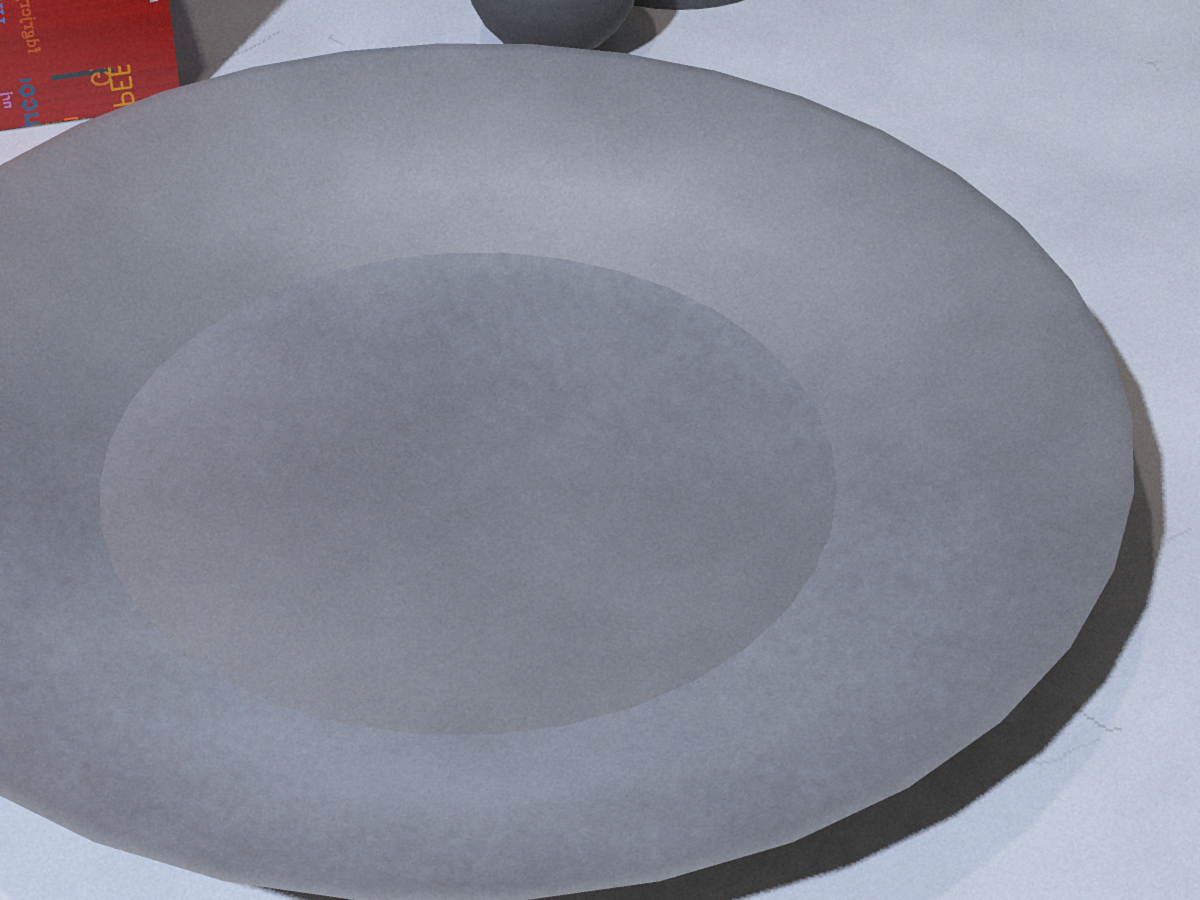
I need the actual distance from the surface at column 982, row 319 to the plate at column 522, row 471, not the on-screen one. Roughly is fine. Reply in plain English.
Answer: It's about 9 centimeters.
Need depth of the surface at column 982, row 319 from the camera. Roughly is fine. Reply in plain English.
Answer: About 42 centimeters.
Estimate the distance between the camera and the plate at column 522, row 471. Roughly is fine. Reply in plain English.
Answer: Around 40 centimeters.
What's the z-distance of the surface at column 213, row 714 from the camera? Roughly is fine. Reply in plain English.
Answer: It's about 35 centimeters away.
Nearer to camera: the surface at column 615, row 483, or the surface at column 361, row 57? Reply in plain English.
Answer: The surface at column 615, row 483 sits closer.
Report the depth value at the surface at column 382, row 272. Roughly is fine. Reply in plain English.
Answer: Depth: 45 centimeters.
